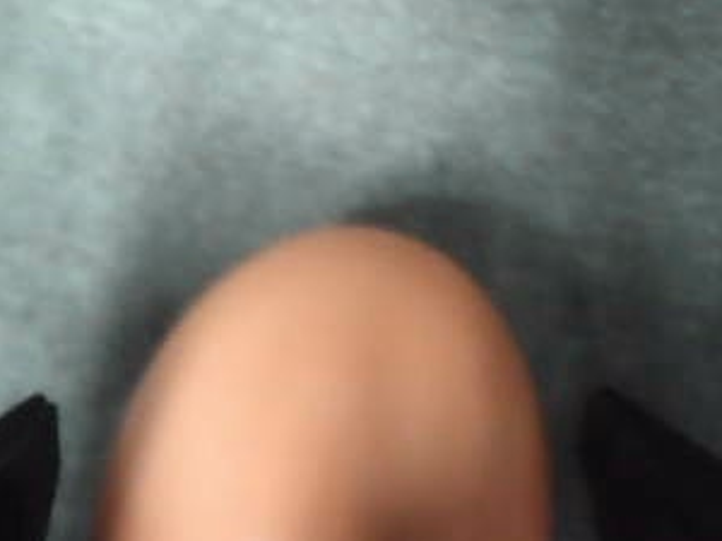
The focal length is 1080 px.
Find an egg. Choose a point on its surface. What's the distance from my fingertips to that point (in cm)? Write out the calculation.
Where the fingertips would meet: at (326, 427), depth ≈ 12.3 cm
Egg: at (323, 525), depth ≈ 9.1 cm
Ahead = object depth - fingertip depth = 9.1 - 12.3 = -3.2 cm
Right of the fingertips ≈ 0.0 cm
Down from the fingertips ≈ 0.1 cm
Distance = sqrt(ahead^2 + right^2 + down^2) = sqrt((-3.2)^2 + 0.0^2 + 0.1^2) = 3.2 cm
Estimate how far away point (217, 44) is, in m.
0.138
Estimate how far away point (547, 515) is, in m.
0.104
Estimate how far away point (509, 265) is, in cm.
12.8
